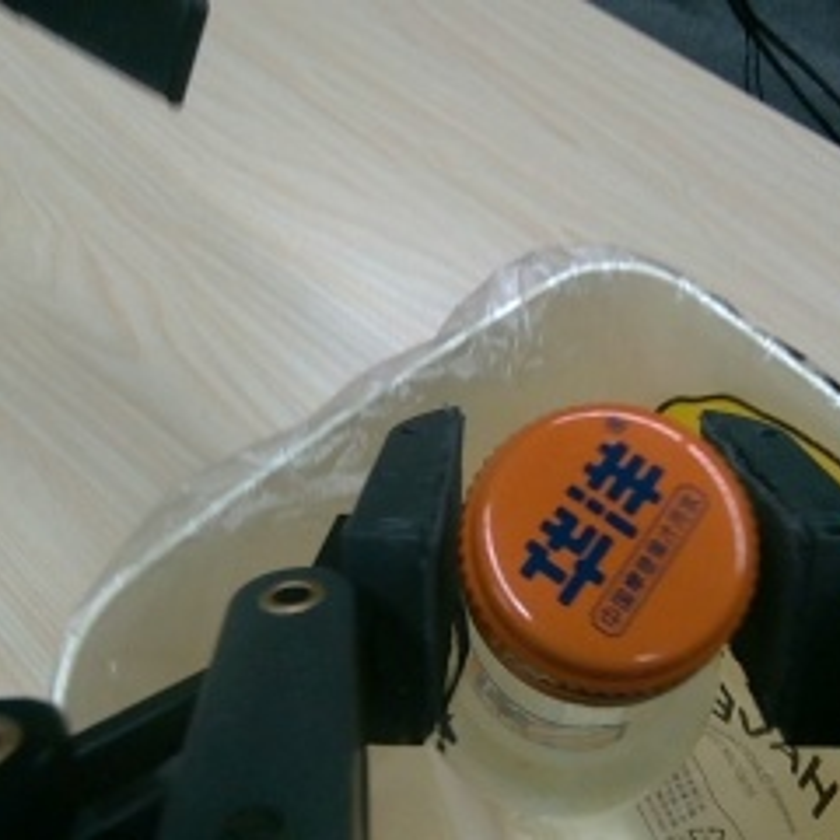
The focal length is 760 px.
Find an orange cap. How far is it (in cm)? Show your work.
Location: (610, 530)
Edges: (463, 554), (757, 554)
Size in the image = 757 - 463 = 294 px
True size: about 2.9 cm
Distance = focal length * true size / size in the image = 760 * 2.9 / 294 = 7.5 cm
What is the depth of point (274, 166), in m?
0.388
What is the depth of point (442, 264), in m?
0.366
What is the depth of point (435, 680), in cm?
7.4
